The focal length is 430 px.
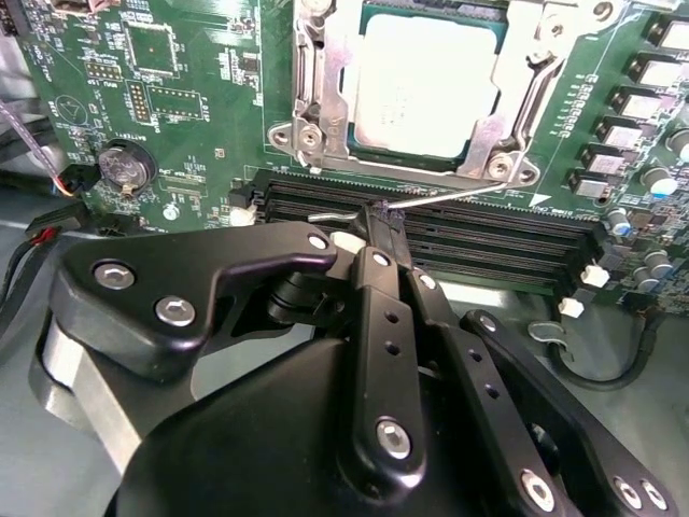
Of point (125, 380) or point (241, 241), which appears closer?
point (125, 380)

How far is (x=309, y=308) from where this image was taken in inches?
4.42

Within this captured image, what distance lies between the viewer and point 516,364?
10.6cm

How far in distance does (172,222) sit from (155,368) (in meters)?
0.15

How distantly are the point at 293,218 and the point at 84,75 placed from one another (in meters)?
0.09

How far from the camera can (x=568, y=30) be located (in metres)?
0.12

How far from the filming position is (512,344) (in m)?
0.11

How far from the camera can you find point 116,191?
0.19 m

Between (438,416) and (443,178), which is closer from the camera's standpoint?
(438,416)

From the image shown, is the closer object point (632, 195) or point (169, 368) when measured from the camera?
point (169, 368)

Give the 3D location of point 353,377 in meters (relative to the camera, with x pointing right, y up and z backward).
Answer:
(0.002, -0.021, -0.074)

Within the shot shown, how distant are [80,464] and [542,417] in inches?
5.50

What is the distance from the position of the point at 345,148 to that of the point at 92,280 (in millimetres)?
104

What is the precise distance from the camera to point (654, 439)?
0.16 meters

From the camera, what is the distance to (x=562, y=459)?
0.09m

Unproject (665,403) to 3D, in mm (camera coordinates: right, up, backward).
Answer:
(130, -60, -170)

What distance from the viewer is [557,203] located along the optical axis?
16.7cm

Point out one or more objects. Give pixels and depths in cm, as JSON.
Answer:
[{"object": "locking lever", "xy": [448, 194], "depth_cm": 16.7}, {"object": "motherboard", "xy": [184, 96], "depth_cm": 15.6}, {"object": "closed cpu cover", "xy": [322, 103], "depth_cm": 14.3}]
